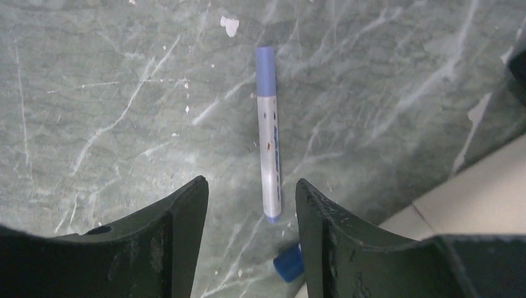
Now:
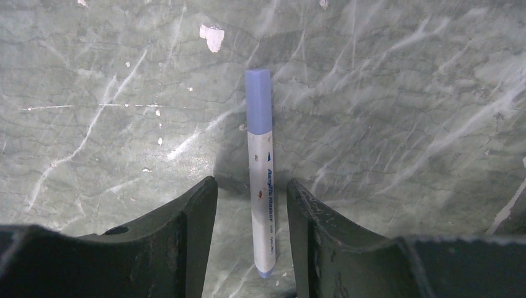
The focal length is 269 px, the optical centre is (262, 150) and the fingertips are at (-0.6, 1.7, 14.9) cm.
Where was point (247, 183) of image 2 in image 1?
[257, 141]
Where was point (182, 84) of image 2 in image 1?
[206, 62]
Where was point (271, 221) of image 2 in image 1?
[277, 172]
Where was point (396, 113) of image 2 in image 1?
[370, 80]
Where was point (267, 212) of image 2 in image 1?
[274, 162]
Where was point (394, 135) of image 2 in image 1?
[370, 97]
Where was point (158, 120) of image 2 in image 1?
[186, 91]
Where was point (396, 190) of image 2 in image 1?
[375, 143]
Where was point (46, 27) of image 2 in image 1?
[103, 21]
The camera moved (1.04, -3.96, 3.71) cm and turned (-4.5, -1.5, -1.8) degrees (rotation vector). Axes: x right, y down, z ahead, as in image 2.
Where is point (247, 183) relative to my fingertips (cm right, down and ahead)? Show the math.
In image 1: (257, 141)
Lens distortion: small
With the camera's turn undone = (257, 141) rotated by (4.5, 1.5, 1.8) degrees = (265, 120)
Parallax in y = 120 − 183 = -63 px
Pixels from centre = 120 − 150 = -30 px
Depth = (focal length × move down − pixels from centre × move ahead) / parallax = (269 × (-3.96) − (-30) × 3.71) / (-63) = (-1065.24 − (-111.3)) / (-63) = -953.94 / (-63) = 15.1 cm
Right of the camera = (x − centre x) × depth / focal length = (247 − 262) × 15.1 / 269 = -0.8 cm
Down from the camera = (y − centre y) × depth / focal length = (183 − 150) × 15.1 / 269 = 1.9 cm
Offset = (right, down, depth) − fingertips = (-0.8, 1.9, 15.1) − (-0.6, 1.7, 14.9) = (-0.2, 0.2, 0.2) cm
Would closing now pinch that exact spot? yes
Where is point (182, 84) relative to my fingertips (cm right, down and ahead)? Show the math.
In image 1: (206, 62)
Lens distortion: small
With the camera's turn undone = (206, 62) rotated by (4.5, 1.5, 1.8) degrees = (215, 37)
Parallax in y = 37 − 84 = -47 px
Pixels from centre = 37 − 150 = -113 px
Depth = (focal length × move down − pixels from centre × move ahead) / parallax = (269 × (-3.96) − (-113) × 3.71) / (-47) = (-1065.24 − (-419.23)) / (-47) = -646.01 / (-47) = 13.7 cm
Right of the camera = (x − centre x) × depth / focal length = (182 − 262) × 13.7 / 269 = -4.1 cm
Down from the camera = (y − centre y) × depth / focal length = (84 − 150) × 13.7 / 269 = -3.4 cm
Offset = (right, down, depth) − fingertips = (-4.1, -3.4, 13.7) − (-0.6, 1.7, 14.9) = (-3.5, -5.1, -1.2) cm
Would closing now pinch that exact spot? no
